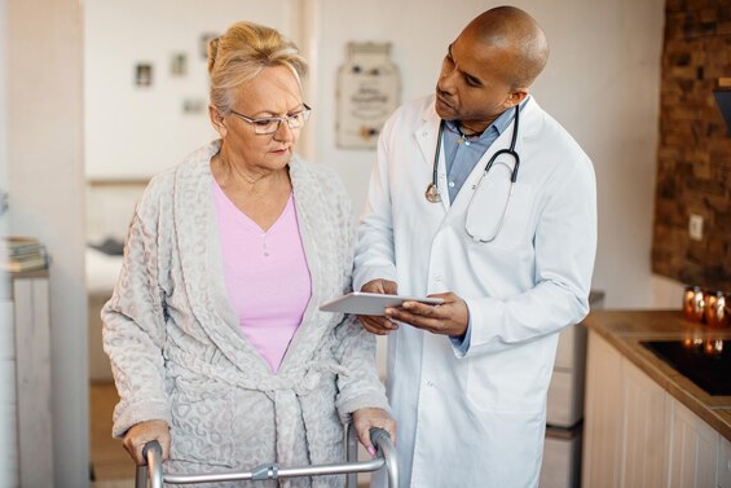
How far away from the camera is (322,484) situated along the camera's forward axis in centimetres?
187

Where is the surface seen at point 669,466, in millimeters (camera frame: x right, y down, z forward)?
(774, 566, 2537)

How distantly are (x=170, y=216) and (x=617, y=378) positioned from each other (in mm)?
1647

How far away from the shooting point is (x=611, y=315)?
316 centimetres

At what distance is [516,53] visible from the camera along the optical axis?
80.3 inches

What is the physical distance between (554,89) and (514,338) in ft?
6.44

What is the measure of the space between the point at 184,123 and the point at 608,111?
13.9ft

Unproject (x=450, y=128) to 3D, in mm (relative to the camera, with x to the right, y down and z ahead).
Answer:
(192, -258, 2222)

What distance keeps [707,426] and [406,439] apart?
695 millimetres

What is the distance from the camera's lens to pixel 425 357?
86.5 inches

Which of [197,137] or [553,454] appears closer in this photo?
[553,454]

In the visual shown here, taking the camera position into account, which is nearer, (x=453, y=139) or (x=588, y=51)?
(x=453, y=139)

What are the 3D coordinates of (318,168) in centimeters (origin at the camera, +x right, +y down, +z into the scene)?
(-9, -15, 194)

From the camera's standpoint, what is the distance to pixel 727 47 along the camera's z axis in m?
3.24

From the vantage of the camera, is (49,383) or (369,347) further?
(49,383)

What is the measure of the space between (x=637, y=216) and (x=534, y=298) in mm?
1996

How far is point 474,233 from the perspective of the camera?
2.11 metres

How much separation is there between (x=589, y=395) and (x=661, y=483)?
0.64m

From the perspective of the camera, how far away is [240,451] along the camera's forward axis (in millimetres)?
1824

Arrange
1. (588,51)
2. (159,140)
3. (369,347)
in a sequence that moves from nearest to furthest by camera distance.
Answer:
(369,347)
(588,51)
(159,140)

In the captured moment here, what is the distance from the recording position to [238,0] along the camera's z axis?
724cm

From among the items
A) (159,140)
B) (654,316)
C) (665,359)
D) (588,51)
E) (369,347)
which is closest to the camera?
(369,347)

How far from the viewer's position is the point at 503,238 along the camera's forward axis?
2116mm
